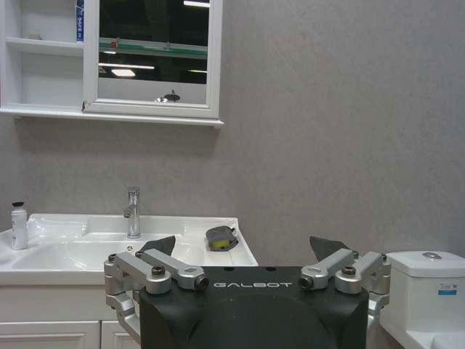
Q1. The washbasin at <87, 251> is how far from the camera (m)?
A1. Roughly 0.994 meters from the viewpoint.

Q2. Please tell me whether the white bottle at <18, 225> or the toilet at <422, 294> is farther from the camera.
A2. The toilet is deeper.

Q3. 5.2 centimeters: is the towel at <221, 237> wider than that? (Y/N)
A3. Y

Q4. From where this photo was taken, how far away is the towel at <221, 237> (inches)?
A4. That's 38.4 inches.

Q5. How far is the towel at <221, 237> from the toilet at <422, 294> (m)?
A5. Close to 0.845 meters.

